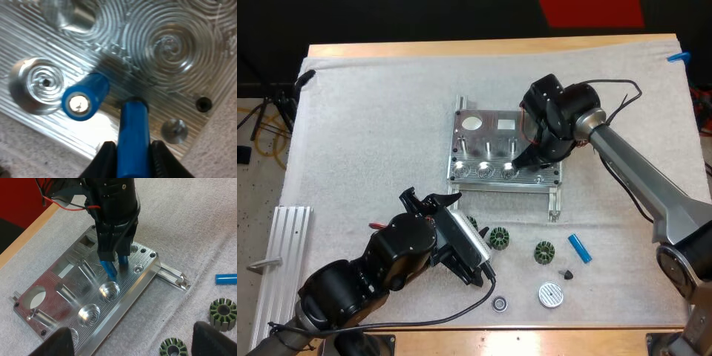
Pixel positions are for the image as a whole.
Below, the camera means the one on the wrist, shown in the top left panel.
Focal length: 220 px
Width of the raised round boss at pixel (39, 85) please. Measure in centimetres.
3.8cm
